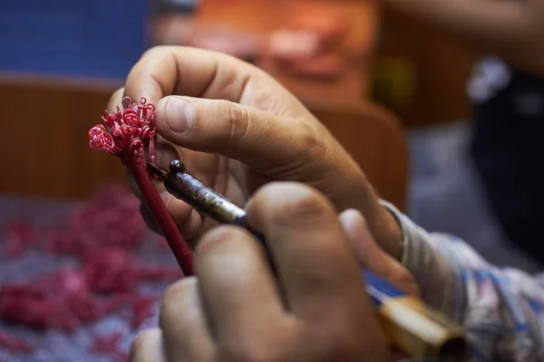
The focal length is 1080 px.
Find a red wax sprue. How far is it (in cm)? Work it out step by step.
Pixel: (134, 160)
Opposite edges: (118, 108), (189, 274)
Span in the image = sqrt((189 - 118)**2 + (274 - 108)**2) = 181 px
Physical span ~ 7.7 cm
Depth = focal length * physical span / span in the image = 1080 * 7.7 / 181 = 45.9 cm
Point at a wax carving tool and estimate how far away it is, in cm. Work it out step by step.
Pixel: (383, 296)
Opposite edges: (147, 163), (465, 353)
Span in the image = sqrt((465 - 147)**2 + (353 - 163)**2) = 370 px
Physical span ~ 13.7 cm
Depth = focal length * physical span / span in the image = 1080 * 13.7 / 370 = 40.0 cm
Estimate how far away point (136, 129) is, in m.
0.464
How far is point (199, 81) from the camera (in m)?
0.534
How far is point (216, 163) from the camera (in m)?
0.542
